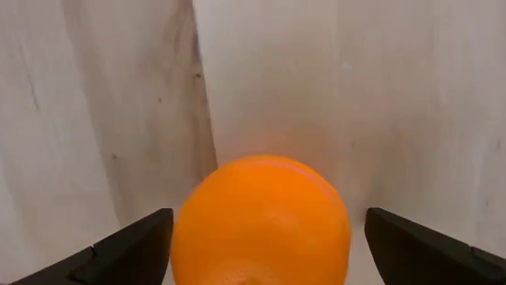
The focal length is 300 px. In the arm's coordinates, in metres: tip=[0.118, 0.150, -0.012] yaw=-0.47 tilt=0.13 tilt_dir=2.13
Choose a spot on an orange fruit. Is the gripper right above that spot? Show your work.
Orange fruit: at (261, 235)
Going straight down, the gripper lands at: (276, 220)
Error right in the picture: about -0.004 m
Error up in the picture: about 0.010 m, after correcting for the viewing angle (in raw pixels, the point is below the landing spot)
Picture right, in the arm's axes = (cos(yaw), sin(yaw)) = (cos(-0.47), sin(-0.47)) = (0.892, -0.453)
Picture up, in the arm's axes = (-sin(yaw), cos(yaw)) = (0.453, 0.892)
Move = error right * picture right + error up * picture up = -0.004 * (0.892, -0.453) + 0.010 * (0.453, 0.892) = (0.001, 0.011) m
New position = tip + move = (0.118, 0.150) + (0.001, 0.011) = (0.119, 0.161) m
Length of the move = sqrt(0.001^2 + 0.011^2) = 0.011 m
Lined up (within 0.02 m)? 0.011 < 0.02, so yes
